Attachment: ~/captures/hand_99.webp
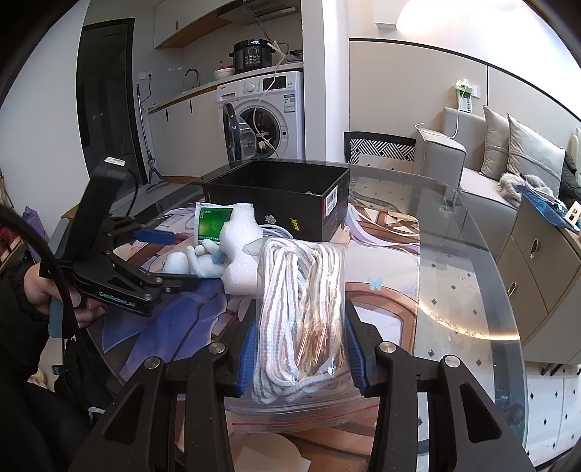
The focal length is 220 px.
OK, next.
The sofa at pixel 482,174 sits 96.5 centimetres from the camera.
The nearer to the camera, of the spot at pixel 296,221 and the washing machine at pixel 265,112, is the spot at pixel 296,221.
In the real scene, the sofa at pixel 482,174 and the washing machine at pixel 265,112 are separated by 137.7 centimetres, point to point.
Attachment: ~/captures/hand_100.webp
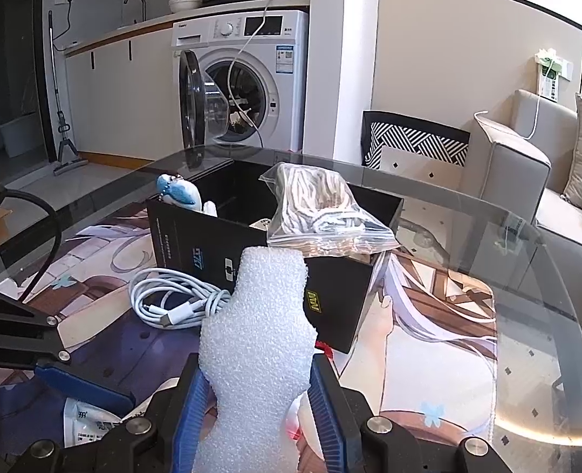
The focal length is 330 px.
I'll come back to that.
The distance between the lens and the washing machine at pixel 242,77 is 119.3 centimetres.
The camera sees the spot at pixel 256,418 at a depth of 9.5 centimetres.
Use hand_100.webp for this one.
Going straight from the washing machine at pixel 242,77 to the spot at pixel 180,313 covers 120.5 centimetres.
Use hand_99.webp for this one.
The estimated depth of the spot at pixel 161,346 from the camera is 16.2 centimetres.
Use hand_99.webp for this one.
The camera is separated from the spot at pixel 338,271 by 12.7 centimetres.
